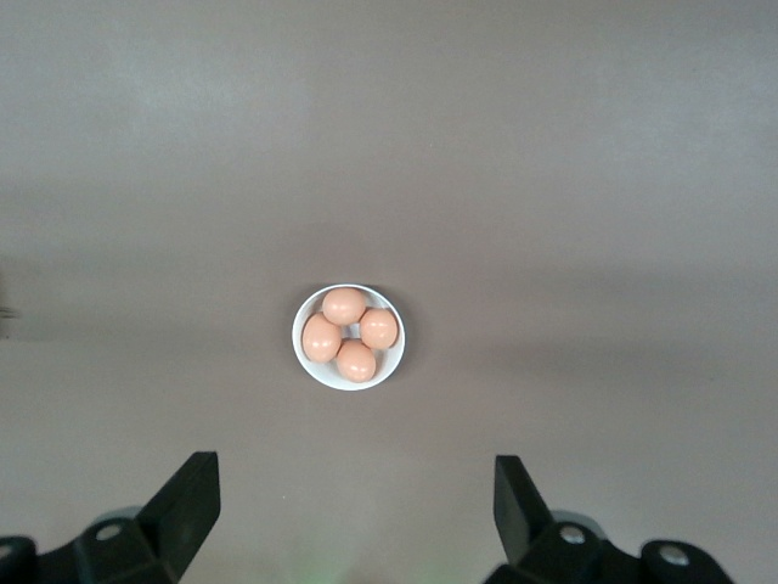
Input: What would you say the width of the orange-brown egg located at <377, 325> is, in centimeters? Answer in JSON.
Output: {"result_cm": 3.8}
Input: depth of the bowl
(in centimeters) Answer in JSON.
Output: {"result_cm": 51.6}
